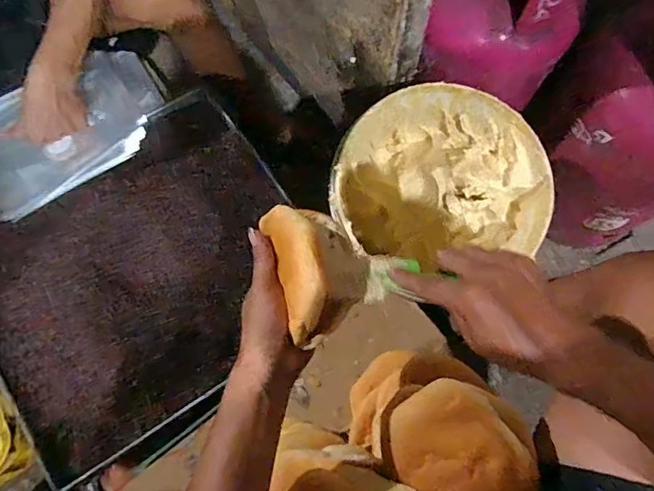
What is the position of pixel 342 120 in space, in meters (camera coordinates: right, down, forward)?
(0.034, -0.265, 0.993)

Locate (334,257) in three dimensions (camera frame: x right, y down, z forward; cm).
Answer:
(0.8, 1.0, 46.7)

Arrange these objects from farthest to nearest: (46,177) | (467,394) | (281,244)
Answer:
(46,177) → (467,394) → (281,244)

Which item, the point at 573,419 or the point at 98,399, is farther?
the point at 98,399

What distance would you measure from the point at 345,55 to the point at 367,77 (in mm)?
56

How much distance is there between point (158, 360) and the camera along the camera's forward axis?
2.286ft

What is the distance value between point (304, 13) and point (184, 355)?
0.597m

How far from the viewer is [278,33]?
0.997 m

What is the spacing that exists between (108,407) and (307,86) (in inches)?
28.45

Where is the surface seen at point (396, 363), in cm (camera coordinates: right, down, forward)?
(9.1, 15.0, 62.6)

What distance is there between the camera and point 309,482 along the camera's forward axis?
0.449 meters

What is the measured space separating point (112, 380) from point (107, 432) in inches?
2.57

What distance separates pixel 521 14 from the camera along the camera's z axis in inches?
26.91

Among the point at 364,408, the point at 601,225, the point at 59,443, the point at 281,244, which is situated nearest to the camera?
the point at 281,244

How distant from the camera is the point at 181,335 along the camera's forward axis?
70.7 cm

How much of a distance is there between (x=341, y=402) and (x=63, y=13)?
2.189 feet

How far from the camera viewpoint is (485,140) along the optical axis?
774 millimetres

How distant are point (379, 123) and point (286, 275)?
0.357 metres

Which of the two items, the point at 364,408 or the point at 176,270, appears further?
the point at 176,270

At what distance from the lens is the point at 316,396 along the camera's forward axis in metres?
0.676

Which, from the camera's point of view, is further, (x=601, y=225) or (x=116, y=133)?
(x=601, y=225)

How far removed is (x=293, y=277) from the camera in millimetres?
428

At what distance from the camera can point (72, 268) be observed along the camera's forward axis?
0.712 metres
